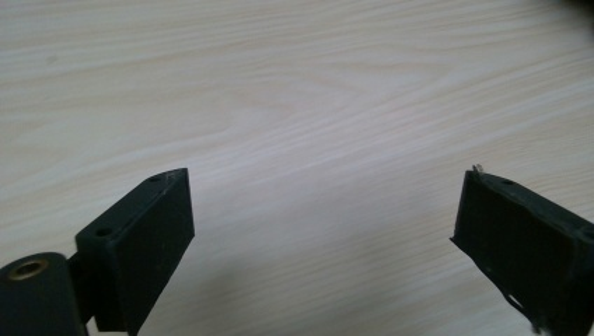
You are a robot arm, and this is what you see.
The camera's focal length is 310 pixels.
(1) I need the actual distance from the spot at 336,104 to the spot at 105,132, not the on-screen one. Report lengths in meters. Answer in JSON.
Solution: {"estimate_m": 0.113}
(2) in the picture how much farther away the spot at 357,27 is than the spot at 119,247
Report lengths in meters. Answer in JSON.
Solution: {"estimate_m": 0.127}
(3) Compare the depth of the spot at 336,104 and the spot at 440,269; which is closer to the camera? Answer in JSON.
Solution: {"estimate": "spot at 440,269"}
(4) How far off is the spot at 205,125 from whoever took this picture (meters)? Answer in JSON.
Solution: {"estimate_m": 0.147}
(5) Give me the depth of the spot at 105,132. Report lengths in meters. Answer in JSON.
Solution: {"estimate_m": 0.143}
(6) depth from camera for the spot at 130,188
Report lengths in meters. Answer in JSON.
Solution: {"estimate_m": 0.129}
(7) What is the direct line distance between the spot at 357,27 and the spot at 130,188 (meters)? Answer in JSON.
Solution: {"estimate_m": 0.157}
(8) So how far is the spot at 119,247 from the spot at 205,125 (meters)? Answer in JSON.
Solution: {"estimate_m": 0.093}
